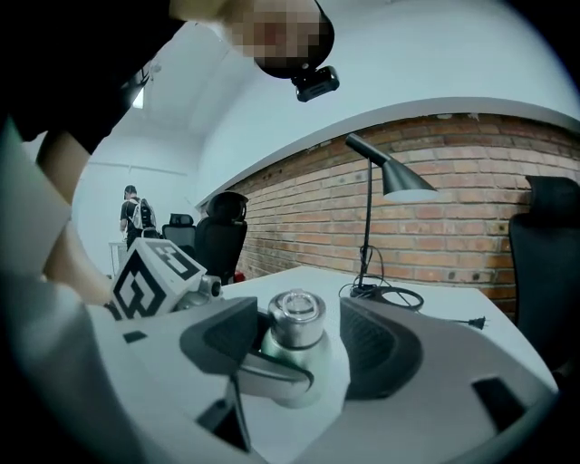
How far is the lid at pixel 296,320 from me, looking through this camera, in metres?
The lid at pixel 296,320 sits about 0.087 metres away.
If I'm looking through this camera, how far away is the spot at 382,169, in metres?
0.319 metres, roughly.
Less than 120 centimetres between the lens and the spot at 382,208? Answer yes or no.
Yes
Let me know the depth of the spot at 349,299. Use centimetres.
8.2 centimetres, roughly.
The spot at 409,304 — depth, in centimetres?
It's 28.3 centimetres away.
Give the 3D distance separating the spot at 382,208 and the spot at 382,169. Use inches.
Around 9.3 inches, point to point.
